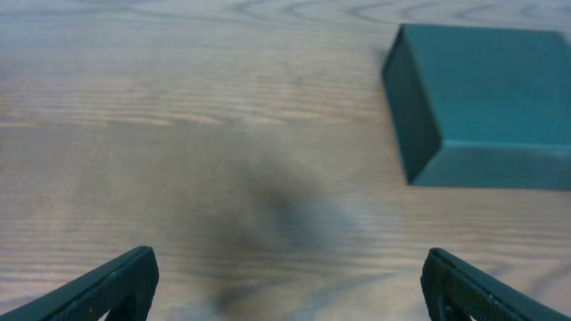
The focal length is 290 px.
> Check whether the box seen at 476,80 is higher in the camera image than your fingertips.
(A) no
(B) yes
B
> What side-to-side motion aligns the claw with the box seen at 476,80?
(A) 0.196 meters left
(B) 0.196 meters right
B
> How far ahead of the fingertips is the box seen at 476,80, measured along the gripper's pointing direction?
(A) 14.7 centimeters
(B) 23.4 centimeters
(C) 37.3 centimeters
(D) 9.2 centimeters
B
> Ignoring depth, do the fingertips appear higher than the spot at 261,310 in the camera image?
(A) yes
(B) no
A
